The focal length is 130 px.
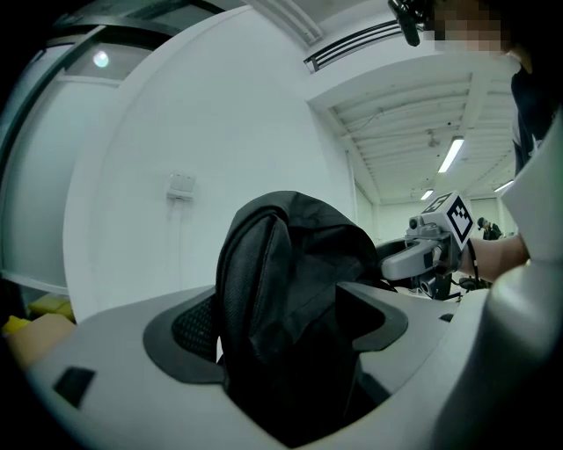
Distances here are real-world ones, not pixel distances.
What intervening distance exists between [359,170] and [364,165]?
0.881 feet

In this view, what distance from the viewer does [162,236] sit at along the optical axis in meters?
0.334

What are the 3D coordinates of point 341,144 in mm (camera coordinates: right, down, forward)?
(924, -1258, 1802)

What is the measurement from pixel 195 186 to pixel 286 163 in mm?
563

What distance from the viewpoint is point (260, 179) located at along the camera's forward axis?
0.642 m

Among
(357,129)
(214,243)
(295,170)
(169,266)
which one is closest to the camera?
(169,266)

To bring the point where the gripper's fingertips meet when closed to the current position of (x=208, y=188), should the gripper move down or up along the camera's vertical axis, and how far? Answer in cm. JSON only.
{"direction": "up", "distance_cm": 19.0}

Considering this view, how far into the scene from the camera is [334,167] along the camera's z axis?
4.728 feet

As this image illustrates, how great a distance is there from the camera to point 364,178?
3.010m

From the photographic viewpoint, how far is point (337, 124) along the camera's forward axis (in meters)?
1.415

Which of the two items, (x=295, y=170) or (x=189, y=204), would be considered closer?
(x=189, y=204)

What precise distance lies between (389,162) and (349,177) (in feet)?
5.037

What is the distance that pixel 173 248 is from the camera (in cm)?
35.8

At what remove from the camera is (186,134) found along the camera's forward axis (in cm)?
38.1

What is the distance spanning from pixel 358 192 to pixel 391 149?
4.398ft

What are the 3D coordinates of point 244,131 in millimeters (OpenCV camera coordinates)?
(-191, -471, 576)

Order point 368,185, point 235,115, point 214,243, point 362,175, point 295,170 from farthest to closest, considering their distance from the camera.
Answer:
point 368,185
point 362,175
point 295,170
point 235,115
point 214,243

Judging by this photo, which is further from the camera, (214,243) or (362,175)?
(362,175)

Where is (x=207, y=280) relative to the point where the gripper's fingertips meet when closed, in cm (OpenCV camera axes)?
(-28.6, 15.4, 31.8)

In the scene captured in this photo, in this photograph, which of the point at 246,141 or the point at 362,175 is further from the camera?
the point at 362,175

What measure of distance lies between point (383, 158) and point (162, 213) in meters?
3.496

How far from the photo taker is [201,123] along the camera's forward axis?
0.419 meters

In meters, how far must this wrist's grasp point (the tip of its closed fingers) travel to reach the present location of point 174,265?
0.444

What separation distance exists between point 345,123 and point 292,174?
5.372 ft

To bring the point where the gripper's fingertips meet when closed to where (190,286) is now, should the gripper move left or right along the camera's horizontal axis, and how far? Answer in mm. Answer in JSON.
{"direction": "left", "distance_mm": 328}

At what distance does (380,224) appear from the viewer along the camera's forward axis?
5.026m

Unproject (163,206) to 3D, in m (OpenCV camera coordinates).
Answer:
(-0.383, -0.059, 0.339)
